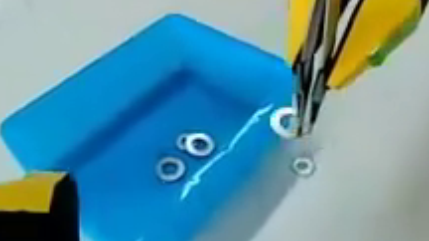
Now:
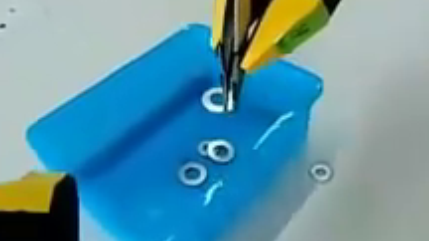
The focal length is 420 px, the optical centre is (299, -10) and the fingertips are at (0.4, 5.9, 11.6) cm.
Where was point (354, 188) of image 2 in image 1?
[342, 183]
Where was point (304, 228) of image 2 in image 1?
[286, 224]
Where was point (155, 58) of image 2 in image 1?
[133, 50]
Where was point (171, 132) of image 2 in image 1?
[149, 126]
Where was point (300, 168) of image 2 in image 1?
[282, 162]
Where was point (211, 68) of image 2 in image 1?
[191, 61]
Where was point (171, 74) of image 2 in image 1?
[150, 67]
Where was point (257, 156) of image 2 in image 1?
[236, 150]
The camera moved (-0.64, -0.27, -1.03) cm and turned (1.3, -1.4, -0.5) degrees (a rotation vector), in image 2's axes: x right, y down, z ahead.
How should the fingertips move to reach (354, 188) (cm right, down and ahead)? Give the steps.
In image 1: (342, 183)
Lens distortion: too large to triangulate
Depth: about 25.9 cm
Right of the camera: about 3.7 cm
Down from the camera: about 13.3 cm
From the fingertips = (right, down, depth) - fingertips = (3.7, 13.3, 25.9) - (0.4, 5.9, 11.6) = (3.3, 7.4, 14.3) cm
Would closing now pinch that exact spot? no
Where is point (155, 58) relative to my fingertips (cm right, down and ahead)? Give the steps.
In image 1: (133, 50)
Lens distortion: too large to triangulate
Depth: about 29.5 cm
Right of the camera: about -10.6 cm
Down from the camera: about 5.0 cm
From the fingertips = (right, down, depth) - fingertips = (-10.6, 5.0, 29.5) - (0.4, 5.9, 11.6) = (-11.0, -0.9, 17.9) cm
Would closing now pinch that exact spot? no
